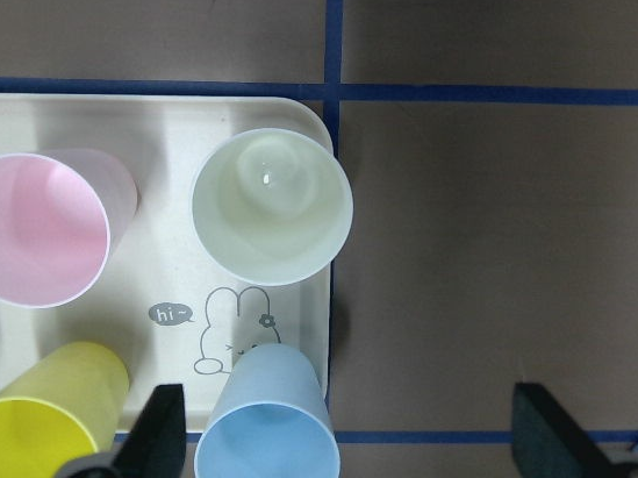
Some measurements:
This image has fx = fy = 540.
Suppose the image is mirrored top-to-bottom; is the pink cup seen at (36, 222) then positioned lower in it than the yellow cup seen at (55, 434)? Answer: yes
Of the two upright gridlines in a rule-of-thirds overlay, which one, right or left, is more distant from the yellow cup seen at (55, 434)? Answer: right
